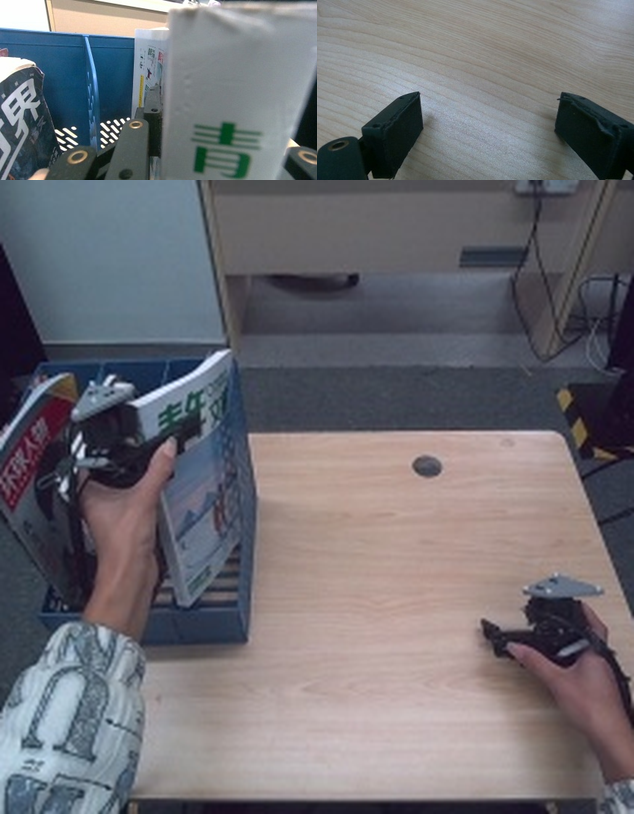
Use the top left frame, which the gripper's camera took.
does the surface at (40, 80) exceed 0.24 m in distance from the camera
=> no
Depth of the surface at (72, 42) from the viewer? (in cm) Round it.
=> approx. 16 cm
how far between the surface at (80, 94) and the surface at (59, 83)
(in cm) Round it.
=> approx. 3 cm
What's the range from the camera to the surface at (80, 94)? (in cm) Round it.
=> approx. 20 cm
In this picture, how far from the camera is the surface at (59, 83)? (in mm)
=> approx. 183 mm
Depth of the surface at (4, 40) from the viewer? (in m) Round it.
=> approx. 0.14 m
